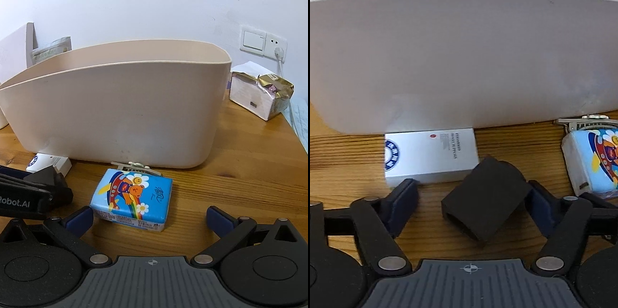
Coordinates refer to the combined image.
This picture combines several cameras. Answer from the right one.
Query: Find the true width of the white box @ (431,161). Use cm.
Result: 3.3 cm
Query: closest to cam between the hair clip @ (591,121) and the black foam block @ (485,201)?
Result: the black foam block
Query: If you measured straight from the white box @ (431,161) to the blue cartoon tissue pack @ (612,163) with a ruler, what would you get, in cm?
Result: 11.9 cm
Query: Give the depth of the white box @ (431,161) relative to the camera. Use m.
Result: 0.161 m
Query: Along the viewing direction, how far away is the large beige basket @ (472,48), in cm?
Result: 11.2 cm
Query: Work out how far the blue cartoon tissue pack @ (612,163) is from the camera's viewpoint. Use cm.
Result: 16.0 cm
